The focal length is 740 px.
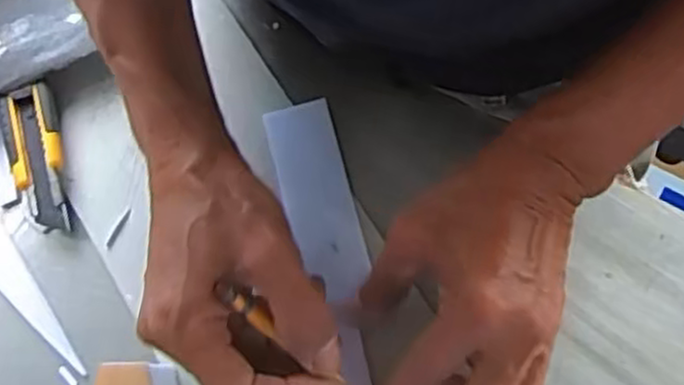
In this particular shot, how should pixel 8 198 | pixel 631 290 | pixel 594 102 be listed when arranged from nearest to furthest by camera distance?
pixel 594 102 < pixel 631 290 < pixel 8 198

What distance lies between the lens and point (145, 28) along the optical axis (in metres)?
0.334

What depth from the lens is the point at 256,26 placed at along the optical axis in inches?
18.12

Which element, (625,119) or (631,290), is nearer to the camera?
(625,119)

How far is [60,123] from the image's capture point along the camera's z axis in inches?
17.26

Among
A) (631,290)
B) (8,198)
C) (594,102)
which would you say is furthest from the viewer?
(8,198)

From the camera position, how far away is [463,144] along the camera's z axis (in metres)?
0.439

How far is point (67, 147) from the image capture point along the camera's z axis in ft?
1.431

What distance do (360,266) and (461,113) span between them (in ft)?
0.374

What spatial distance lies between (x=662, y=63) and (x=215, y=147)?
0.197 m

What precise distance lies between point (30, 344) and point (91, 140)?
4.71 inches

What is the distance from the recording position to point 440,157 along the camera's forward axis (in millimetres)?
443

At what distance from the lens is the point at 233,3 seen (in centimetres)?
45.9

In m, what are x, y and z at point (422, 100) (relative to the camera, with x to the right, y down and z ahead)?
(0.049, -0.056, 0.447)

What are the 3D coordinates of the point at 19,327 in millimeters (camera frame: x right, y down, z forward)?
(-179, 75, 420)

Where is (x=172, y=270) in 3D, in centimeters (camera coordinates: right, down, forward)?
(-7.1, 3.3, 31.5)

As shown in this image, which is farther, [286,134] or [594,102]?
[286,134]

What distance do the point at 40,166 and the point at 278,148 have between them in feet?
0.441

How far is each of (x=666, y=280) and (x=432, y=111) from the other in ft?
0.540

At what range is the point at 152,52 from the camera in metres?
0.333

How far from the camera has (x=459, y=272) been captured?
327 mm

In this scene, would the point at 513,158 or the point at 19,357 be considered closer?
the point at 513,158

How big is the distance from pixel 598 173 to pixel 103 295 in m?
0.276
